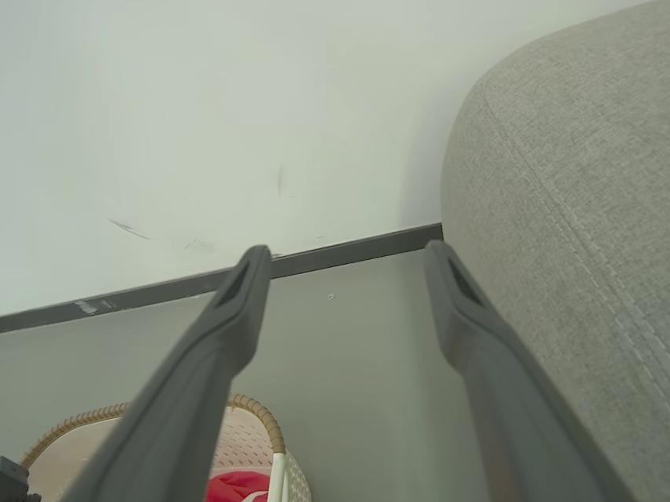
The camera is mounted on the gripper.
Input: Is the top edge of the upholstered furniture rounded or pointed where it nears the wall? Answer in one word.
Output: Rounded
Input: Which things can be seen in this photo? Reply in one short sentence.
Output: A grey upholstered piece of furniture, a basket with red fabric in it, a white wall, a dark baseboard, a grey floor and two gripper fingers are in view.
Input: What distance is there between the basket @ (251, 432) and the seat @ (649, 236)? (Unit: centimetres)
Output: 35.6
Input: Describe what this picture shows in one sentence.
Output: A gripper's two grey fingers point out over a grey floor toward a scuffed white wall, with a basket holding red fabric at the lower left and a grey upholstered piece of furniture on the right.
Input: How far apart, point to point, are the surface at (213, 166) and the dark baseboard @ (139, 294)? (Unit: centimetres)
Output: 33.0
